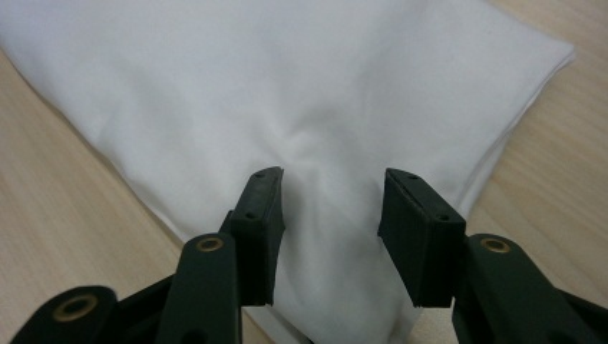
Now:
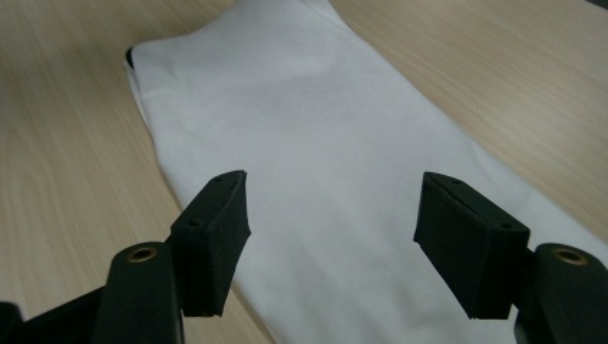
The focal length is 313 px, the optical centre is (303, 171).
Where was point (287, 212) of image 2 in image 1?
[134, 33]
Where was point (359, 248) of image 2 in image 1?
[224, 59]
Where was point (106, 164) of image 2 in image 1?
out of view
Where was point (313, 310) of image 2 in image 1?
[161, 127]
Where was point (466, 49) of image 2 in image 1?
out of view
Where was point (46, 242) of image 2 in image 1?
out of view
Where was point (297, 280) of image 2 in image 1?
[143, 99]
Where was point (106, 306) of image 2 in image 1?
on the gripper
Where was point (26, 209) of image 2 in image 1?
out of view
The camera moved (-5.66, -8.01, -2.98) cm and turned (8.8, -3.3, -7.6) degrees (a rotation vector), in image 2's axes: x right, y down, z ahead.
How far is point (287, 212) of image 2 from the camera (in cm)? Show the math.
Same point in image 1: (134, 33)
Lens distortion: small
Corrected for the turn = (134, 33) rotated by (-8.8, 3.3, 7.6) degrees = (180, 72)
Shift in y = 72 - 212 = -140 px
Pixels from centre = 72 - 171 = -99 px
Depth = (focal length · move down - pixels from centre · move ahead) / shift = (313 · (-8.01) - (-99) · (-2.98)) / (-140) = (-2507.13 - 295.02) / (-140) = -2802.15 / (-140) = 20.0 cm
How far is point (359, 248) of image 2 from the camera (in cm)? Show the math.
Same point in image 1: (224, 59)
Lens distortion: small
Corrected for the turn = (224, 59) rotated by (-8.8, 3.3, 7.6) degrees = (257, 104)
Shift in y = 104 - 248 = -144 px
Pixels from centre = 104 - 171 = -67 px
Depth = (focal length · move down - pixels from centre · move ahead) / shift = (313 · (-8.01) - (-67) · (-2.98)) / (-144) = (-2507.13 - 199.66) / (-144) = -2706.79 / (-144) = 18.8 cm
